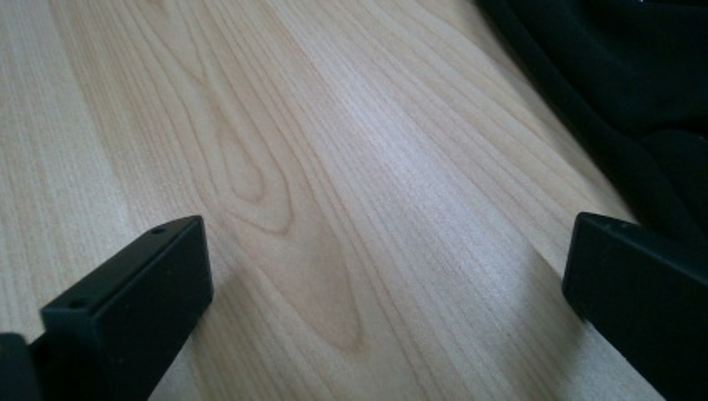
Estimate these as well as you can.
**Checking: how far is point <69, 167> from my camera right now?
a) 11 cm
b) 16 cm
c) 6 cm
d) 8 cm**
a

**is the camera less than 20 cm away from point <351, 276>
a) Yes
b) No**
a

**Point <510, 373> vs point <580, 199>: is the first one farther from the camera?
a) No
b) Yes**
a

